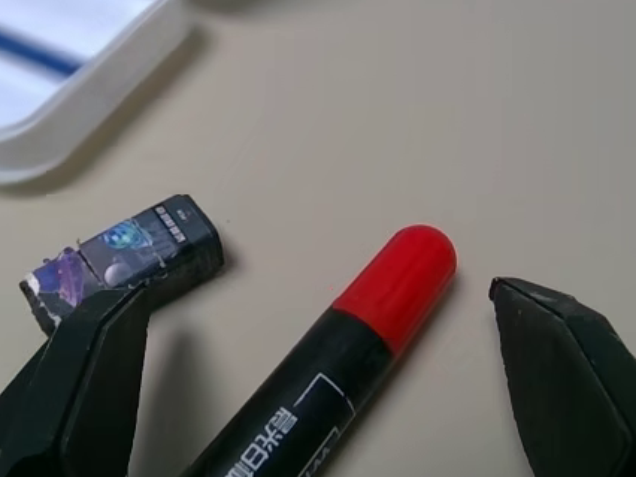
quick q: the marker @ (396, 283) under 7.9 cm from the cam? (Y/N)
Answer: N
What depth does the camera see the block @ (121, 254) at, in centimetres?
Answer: 12.5 cm
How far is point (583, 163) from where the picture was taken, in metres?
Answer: 0.160 m
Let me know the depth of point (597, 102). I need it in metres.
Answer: 0.175 m
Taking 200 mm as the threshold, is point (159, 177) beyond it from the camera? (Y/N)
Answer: N
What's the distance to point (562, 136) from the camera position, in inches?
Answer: 6.5 in
